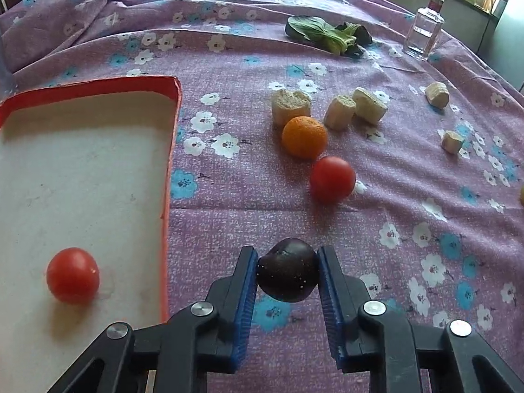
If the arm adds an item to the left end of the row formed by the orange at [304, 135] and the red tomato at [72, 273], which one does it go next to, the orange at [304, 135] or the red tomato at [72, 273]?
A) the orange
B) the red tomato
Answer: B
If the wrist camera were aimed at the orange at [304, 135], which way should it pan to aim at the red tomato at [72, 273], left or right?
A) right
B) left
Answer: B
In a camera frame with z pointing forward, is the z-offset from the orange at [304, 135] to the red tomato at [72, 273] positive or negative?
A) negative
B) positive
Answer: A
